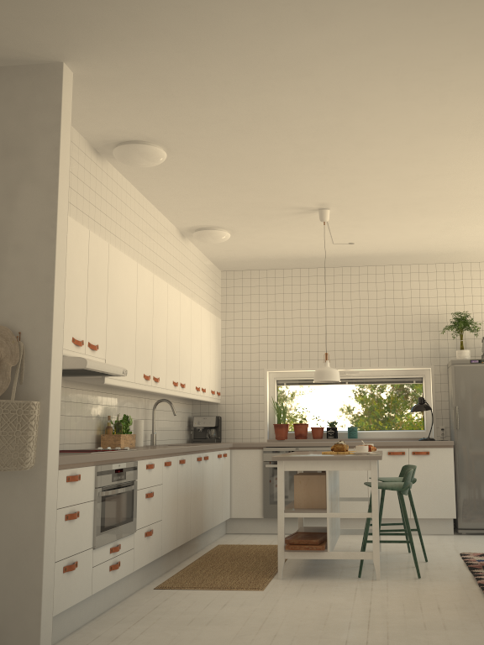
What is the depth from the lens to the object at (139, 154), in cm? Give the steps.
Opposite edges: (112, 150), (166, 158)
Real size across the line of sight: about 35.8 cm
Apparent size = sqrt((166 - 112)^2 + (158 - 150)^2) = 55 px
Focal length: about 750 px
Depth = focal length * real size / apparent size = 750 * 35.8 / 55 = 488.2 cm
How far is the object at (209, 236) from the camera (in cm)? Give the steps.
Opposite edges: (192, 234), (230, 236)
Real size across the line of sight: about 36.1 cm
Apparent size = sqrt((230 - 192)^2 + (236 - 234)^2) = 38 px
Depth = focal length * real size / apparent size = 750 * 36.1 / 38 = 712.5 cm
